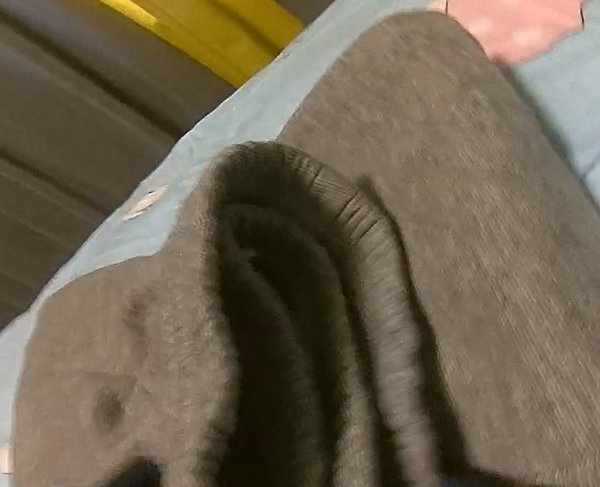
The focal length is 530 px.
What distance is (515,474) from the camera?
105 mm

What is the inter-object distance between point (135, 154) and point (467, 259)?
121.1cm

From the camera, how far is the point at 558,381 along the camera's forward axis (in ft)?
0.376

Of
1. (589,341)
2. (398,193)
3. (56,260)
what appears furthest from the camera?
(56,260)

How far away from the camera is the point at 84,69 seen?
1.132 metres

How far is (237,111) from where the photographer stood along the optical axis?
479 mm

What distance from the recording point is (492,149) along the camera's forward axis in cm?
16.0

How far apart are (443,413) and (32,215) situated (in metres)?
1.406

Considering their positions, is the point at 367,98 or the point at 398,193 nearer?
the point at 398,193

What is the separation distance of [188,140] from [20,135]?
855 millimetres

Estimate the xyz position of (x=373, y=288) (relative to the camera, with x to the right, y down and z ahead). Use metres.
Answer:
(0.021, 0.012, 0.148)

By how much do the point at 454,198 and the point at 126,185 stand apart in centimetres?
124.5

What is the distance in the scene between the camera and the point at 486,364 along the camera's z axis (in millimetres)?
126

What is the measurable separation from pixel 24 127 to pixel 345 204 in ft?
4.066

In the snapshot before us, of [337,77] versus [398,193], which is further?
[337,77]

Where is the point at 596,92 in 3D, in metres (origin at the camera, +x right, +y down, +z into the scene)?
(0.124, -0.069, 0.194)

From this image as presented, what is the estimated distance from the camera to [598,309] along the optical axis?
0.393 ft

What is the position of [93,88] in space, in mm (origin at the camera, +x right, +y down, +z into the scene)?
(-467, -375, 1139)

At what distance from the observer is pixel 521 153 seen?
0.156m

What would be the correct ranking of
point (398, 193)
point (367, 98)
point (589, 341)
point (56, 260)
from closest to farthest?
point (589, 341) < point (398, 193) < point (367, 98) < point (56, 260)

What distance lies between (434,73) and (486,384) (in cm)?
12.0

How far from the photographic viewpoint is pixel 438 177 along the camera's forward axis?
0.561ft

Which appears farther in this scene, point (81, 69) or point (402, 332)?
point (81, 69)
